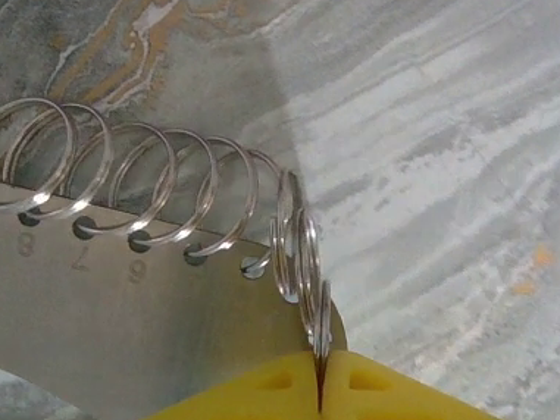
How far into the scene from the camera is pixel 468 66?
4.35 inches

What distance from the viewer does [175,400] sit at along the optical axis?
11.7 cm

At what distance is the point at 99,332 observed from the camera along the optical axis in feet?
0.378

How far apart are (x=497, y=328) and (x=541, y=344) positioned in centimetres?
1.0

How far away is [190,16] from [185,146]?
0.081ft

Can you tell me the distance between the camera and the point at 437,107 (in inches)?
4.39

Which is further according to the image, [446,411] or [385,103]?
[385,103]

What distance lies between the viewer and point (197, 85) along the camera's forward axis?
111 millimetres

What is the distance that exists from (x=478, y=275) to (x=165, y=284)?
0.205 feet

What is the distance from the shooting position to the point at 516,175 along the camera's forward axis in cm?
11.4

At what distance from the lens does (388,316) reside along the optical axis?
117 mm

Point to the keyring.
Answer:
(300, 248)

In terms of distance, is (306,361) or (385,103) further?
(385,103)

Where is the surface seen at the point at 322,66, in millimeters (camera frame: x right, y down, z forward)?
(8, -28, 110)

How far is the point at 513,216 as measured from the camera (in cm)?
11.5

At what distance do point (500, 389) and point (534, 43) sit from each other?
71 millimetres

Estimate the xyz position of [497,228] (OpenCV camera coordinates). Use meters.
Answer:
(0.044, 0.004, 0.115)
